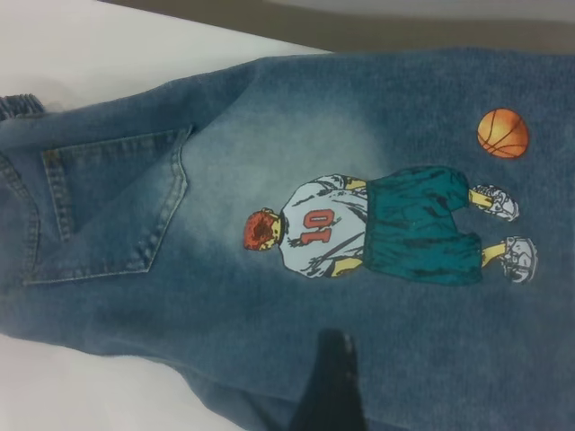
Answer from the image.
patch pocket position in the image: x=108, y=206
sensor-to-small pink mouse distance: not in this picture
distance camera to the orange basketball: 28.4 centimeters
